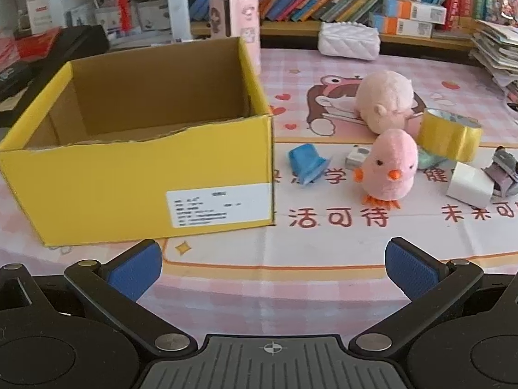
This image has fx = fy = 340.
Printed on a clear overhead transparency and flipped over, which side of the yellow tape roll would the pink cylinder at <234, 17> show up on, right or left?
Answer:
right
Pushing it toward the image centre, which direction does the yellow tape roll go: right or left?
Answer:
left
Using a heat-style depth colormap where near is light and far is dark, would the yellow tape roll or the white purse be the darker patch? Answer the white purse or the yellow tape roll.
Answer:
the white purse
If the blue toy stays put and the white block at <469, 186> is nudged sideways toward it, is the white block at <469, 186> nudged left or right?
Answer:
left
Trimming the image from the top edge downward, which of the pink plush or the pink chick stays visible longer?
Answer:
the pink chick
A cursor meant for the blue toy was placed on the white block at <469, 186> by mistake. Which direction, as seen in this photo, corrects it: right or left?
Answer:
left
